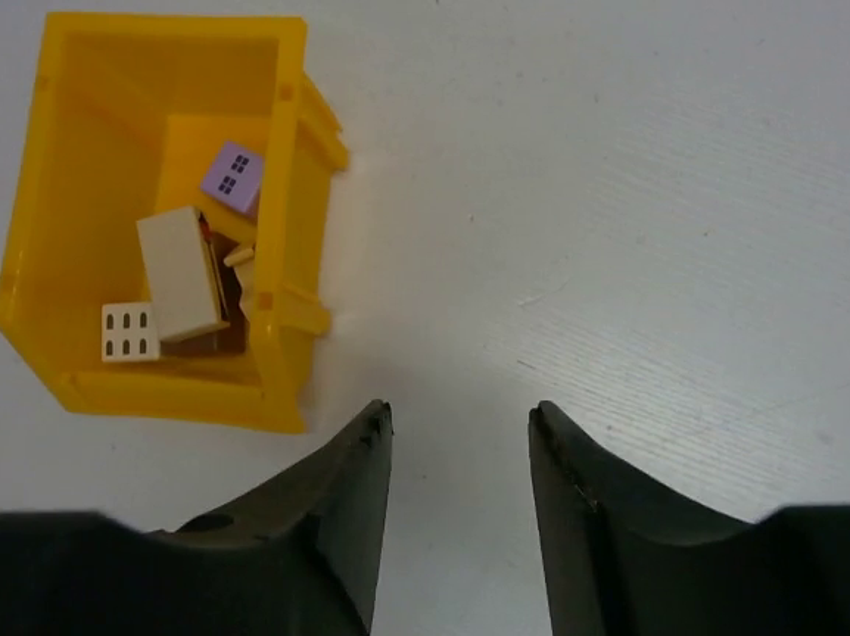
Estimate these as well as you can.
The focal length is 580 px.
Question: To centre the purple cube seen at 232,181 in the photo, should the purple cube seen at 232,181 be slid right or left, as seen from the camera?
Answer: right

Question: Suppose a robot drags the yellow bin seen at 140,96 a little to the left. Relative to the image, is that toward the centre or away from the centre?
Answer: away from the centre

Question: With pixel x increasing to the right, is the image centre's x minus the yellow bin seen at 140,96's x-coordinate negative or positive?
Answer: positive

